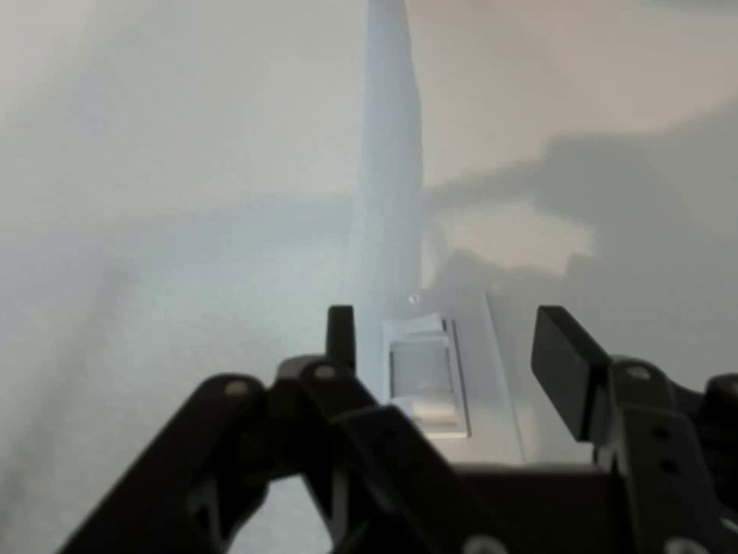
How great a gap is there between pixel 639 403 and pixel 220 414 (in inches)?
3.12

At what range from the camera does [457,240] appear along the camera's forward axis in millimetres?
303

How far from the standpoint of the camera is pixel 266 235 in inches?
12.28

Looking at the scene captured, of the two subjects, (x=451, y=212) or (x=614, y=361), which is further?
(x=451, y=212)

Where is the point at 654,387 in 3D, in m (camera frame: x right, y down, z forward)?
(0.059, 0.023, 0.121)

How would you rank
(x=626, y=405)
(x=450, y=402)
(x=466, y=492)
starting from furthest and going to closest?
1. (x=450, y=402)
2. (x=626, y=405)
3. (x=466, y=492)

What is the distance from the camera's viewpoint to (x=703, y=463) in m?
0.09

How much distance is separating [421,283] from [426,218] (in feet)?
0.13

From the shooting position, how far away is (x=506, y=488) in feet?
0.30

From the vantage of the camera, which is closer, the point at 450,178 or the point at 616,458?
the point at 616,458

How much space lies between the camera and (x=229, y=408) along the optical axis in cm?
10.7

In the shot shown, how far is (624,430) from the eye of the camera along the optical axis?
0.325ft

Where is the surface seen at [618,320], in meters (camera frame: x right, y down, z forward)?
(0.119, 0.021, 0.276)

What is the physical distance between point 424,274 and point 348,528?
0.20 meters

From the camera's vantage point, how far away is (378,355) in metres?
0.27

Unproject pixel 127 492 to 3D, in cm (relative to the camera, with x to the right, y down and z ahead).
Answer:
(-3.7, 3.3, 8.6)

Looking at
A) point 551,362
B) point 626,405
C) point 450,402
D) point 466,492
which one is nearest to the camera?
point 466,492

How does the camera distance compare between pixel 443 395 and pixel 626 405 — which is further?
pixel 443 395

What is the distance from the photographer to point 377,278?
297 millimetres

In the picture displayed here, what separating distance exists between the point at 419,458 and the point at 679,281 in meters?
0.24

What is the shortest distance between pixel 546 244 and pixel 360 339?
11.0cm

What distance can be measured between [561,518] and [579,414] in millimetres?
58

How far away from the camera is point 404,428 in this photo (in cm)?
9.7
